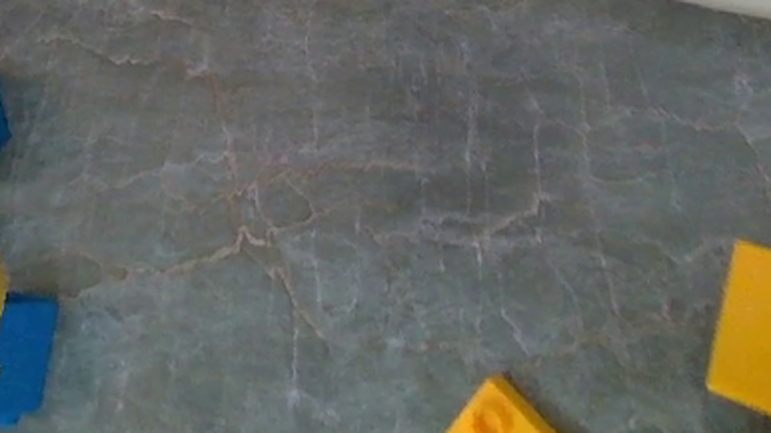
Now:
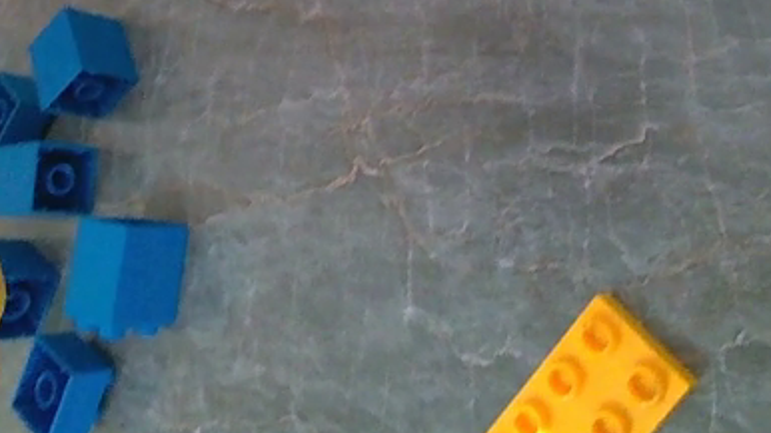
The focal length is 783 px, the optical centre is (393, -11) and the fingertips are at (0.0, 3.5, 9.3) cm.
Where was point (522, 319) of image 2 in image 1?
[412, 403]
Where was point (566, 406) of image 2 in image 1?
out of view
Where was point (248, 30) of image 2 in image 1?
[131, 87]
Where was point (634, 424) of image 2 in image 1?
out of view
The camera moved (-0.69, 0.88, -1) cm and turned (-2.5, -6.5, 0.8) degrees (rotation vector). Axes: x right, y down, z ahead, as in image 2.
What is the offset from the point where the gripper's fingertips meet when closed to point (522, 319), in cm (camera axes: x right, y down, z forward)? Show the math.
In image 1: (412, 403)
Lens distortion: small
Corrected for the turn = (412, 403) rotated by (2.5, 6.5, -0.8) degrees = (506, 363)
Disparity in y = 363 - 319 = 44 px
Pixels from centre = 363 - (-11) = 374 px
Depth = (focal length * move down - pixels from centre * move ahead) / disparity = (783 * 0.88 - 374 * (-1)) / 44 = (689.04 - (-374)) / 44 = 1063.04 / 44 = 24.2 cm
Right of the camera = (x - centre x) * depth / focal length = (522 - 393) * 24.2 / 783 = 4.0 cm
Down from the camera = (y - centre y) * depth / focal length = (319 - (-11)) * 24.2 / 783 = 10.2 cm
Offset = (right, down, depth) - fingertips = (4.0, 10.2, 24.2) - (0.0, 3.5, 9.3) = (4.0, 6.7, 14.9) cm
Between the fingers? no
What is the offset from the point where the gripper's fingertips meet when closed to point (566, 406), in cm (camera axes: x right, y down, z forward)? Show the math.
In image 1: out of view, so can't triangulate
Estimated depth ~ 21.3 cm
Right of the camera ~ 4.7 cm
Down from the camera ~ 11.5 cm
Offset = (right, down, depth) - fingertips = (4.7, 11.5, 21.3) - (0.0, 3.5, 9.3) = (4.7, 8.0, 12.0) cm
Between the fingers? no
